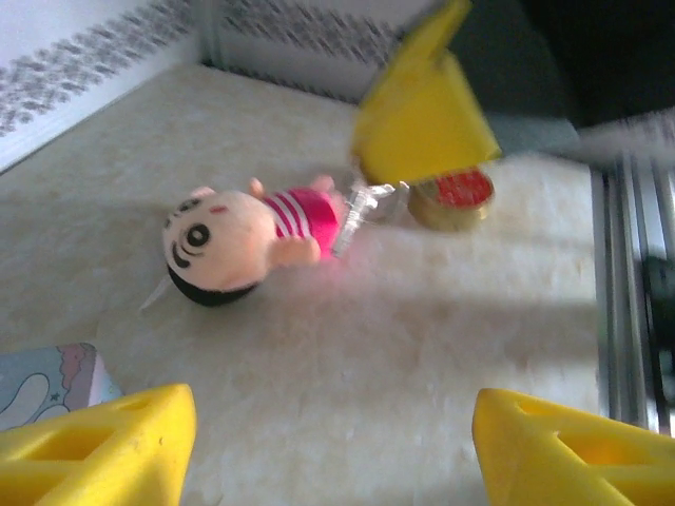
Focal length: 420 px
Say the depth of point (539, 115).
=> 127 mm
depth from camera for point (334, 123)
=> 633 mm
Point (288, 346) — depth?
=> 380 mm
